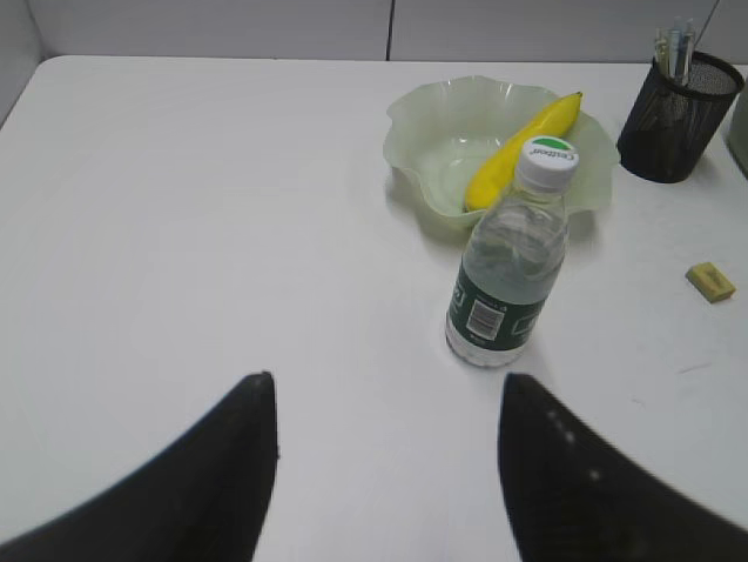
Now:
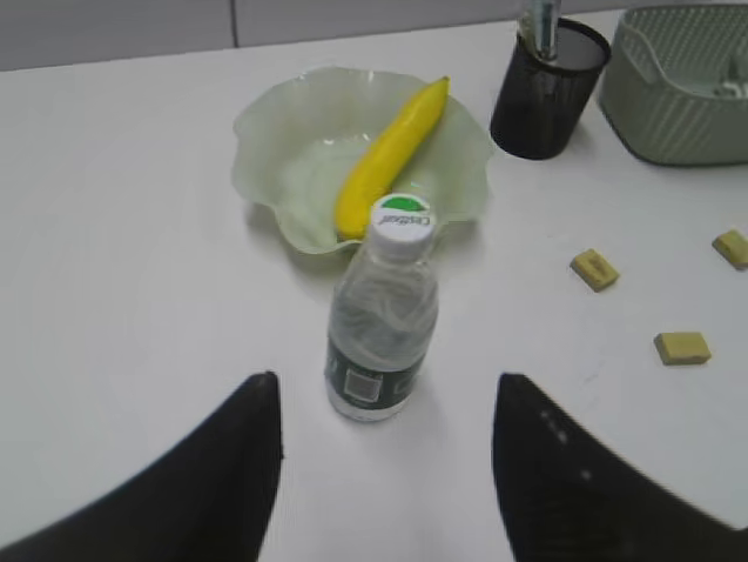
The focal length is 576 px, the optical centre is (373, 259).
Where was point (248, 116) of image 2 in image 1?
[400, 106]
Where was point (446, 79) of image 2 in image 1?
[579, 94]
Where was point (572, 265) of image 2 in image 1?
[687, 275]
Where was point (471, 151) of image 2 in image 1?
[598, 157]
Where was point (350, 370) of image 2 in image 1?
[477, 301]
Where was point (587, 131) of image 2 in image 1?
[712, 164]
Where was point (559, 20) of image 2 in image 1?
[694, 53]
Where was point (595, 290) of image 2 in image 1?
[710, 301]
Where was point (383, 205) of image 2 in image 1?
[533, 141]
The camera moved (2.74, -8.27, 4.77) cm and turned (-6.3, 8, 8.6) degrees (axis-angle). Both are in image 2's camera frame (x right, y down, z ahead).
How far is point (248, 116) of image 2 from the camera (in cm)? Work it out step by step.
Match in image 1: (400, 106)
Lens distortion: small
Without the rotation = (400, 106) rotated by (6.3, -8, -8.6) degrees = (290, 39)
Parallax in y = 39 - 116 = -77 px
Pixels from centre = 39 - 259 = -220 px
Depth = (focal length * move down - pixels from centre * move ahead) / parallax = (576 * (-8.27) - (-220) * 4.77) / (-77) = (-4763.52 - (-1049.4)) / (-77) = -3714.12 / (-77) = 48.2 cm
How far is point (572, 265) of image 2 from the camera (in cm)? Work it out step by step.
Match in image 1: (687, 275)
Lens distortion: small
Without the rotation = (687, 275) rotated by (6.3, -8, -8.6) degrees = (586, 174)
Parallax in y = 174 - 265 = -91 px
Pixels from centre = 174 - 259 = -85 px
Depth = (focal length * move down - pixels from centre * move ahead) / parallax = (576 * (-8.27) - (-85) * 4.77) / (-91) = (-4763.52 - (-405.45)) / (-91) = -4358.07 / (-91) = 47.9 cm
